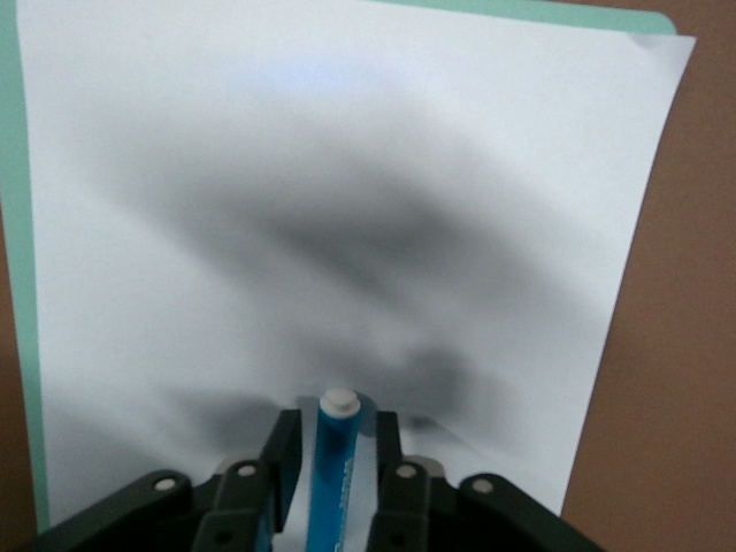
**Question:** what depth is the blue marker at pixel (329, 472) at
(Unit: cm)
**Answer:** 16.5 centimetres.

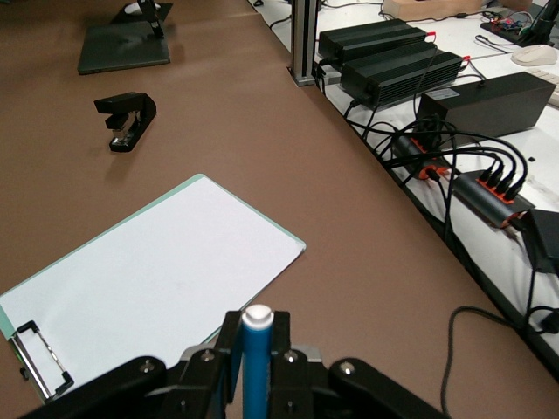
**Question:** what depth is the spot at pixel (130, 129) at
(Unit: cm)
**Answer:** 59.9 centimetres.

